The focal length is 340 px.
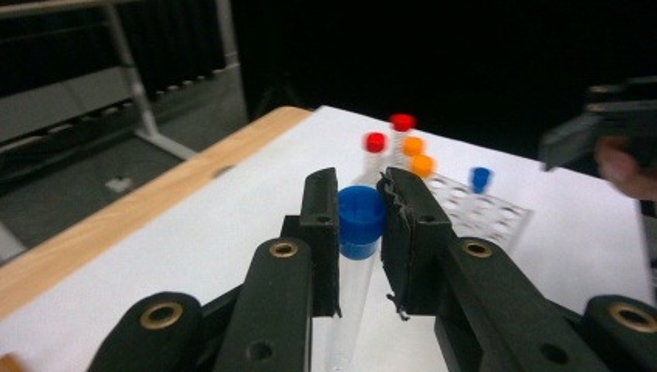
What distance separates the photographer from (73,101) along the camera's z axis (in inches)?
56.06

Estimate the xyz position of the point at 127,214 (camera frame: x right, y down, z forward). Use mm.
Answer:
(-263, 37, 438)

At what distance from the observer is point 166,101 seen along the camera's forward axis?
2167mm

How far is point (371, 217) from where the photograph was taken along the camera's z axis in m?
0.094

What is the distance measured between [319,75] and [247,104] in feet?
1.307

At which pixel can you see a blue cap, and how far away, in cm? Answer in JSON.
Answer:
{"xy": [361, 222], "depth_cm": 9.3}

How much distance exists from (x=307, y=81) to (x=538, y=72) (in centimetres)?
90.4

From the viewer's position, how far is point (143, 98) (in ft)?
5.264

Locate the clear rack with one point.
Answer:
(501, 217)

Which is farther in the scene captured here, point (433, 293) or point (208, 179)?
point (208, 179)

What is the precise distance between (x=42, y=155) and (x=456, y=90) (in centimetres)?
187.9

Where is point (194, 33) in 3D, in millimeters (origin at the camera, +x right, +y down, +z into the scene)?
(-900, -1029, 2247)

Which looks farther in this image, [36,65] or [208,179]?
[36,65]

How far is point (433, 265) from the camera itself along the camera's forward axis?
0.076m

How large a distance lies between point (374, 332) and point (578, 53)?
0.853 meters

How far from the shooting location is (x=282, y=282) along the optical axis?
0.199 ft

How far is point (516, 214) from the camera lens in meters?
0.311

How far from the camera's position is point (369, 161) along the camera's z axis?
31.9cm

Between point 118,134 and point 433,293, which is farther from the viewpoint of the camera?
point 118,134
